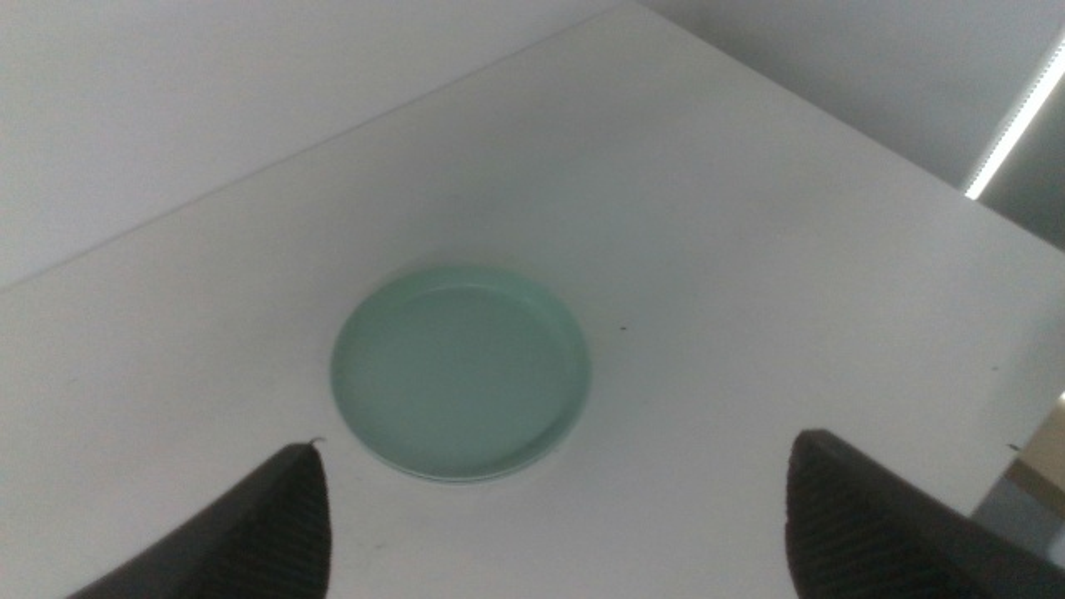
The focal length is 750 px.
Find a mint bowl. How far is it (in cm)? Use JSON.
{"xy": [461, 375], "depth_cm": 55.3}
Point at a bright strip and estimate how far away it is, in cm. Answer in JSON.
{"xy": [1015, 123], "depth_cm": 75.1}
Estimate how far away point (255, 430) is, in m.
0.530
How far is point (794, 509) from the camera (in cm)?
11.5
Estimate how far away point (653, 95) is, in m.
0.775
